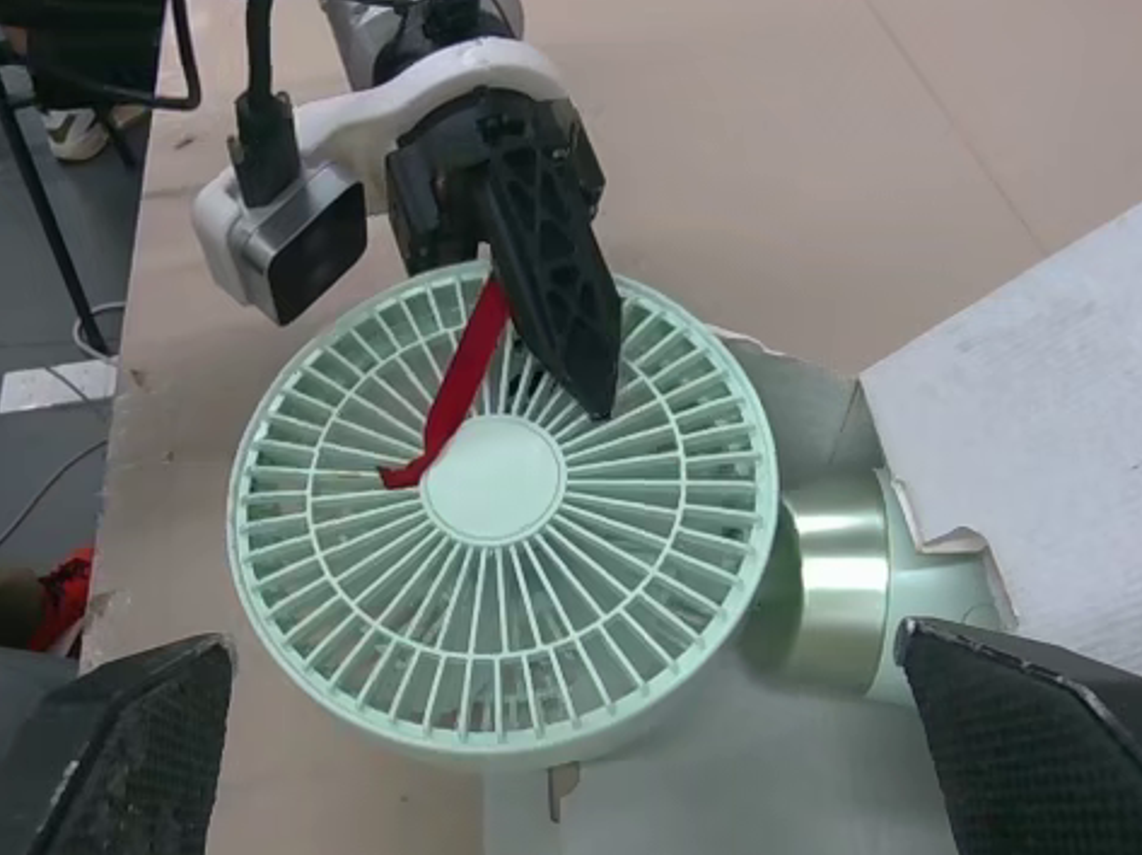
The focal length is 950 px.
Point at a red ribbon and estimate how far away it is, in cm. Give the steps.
Pixel: (472, 361)
Edges: (397, 489), (505, 297)
Apparent span = sqrt((505 - 397)^2 + (489 - 297)^2) = 220 px
Physical span: about 5.5 cm
Distance = focal length * physical span / apparent span = 950 * 5.5 / 220 = 23.8 cm
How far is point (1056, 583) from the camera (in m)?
0.190
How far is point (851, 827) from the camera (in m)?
0.250
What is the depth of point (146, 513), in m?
0.329
